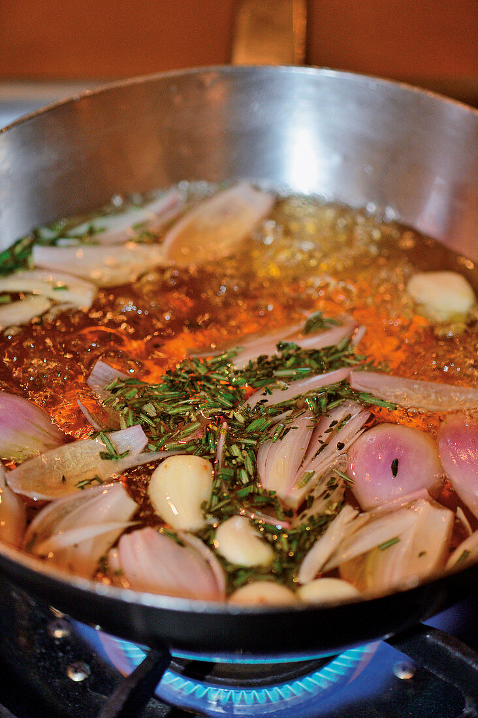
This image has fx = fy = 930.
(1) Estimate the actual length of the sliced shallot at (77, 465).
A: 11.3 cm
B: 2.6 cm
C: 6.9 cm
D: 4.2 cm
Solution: D: 4.2 cm
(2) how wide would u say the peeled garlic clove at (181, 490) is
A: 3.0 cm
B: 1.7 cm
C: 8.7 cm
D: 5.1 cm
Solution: B: 1.7 cm
